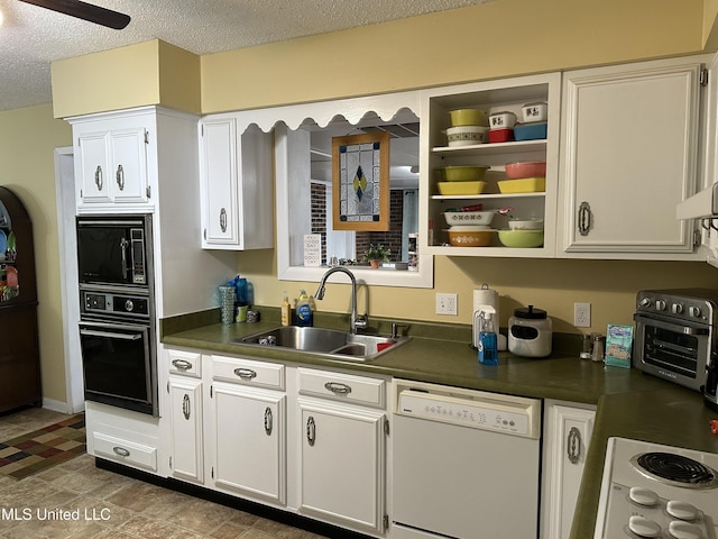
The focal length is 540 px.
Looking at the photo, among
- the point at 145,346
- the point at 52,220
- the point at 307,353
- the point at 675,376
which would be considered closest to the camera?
the point at 675,376

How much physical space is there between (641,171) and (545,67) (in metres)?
0.57

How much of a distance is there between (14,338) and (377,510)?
131 inches

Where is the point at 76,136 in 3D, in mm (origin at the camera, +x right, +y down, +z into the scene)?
(-1660, -782, 3170)

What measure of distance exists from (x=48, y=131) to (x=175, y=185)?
1.86m

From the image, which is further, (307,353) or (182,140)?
(182,140)

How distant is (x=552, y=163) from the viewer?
2.26m

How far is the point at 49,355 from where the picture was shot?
4.36m

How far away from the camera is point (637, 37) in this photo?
2.07m

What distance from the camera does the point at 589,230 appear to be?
7.23ft

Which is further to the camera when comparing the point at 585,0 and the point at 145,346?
the point at 145,346

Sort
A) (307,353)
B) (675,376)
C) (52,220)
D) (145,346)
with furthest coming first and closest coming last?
(52,220) > (145,346) > (307,353) > (675,376)

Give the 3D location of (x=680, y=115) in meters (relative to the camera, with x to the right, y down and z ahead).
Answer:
(1.21, -0.58, 2.03)

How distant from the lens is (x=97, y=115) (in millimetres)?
3057

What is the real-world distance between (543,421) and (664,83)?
4.48ft

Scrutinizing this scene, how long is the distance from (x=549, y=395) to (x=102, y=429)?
264 cm

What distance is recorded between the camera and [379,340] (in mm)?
2895

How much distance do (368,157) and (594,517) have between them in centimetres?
240

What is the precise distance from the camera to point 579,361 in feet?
7.75

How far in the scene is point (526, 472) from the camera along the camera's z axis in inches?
81.2

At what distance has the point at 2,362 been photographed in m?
4.12

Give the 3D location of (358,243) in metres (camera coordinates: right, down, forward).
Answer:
(-0.01, -0.38, 7.81)

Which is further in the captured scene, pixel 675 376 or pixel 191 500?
pixel 191 500
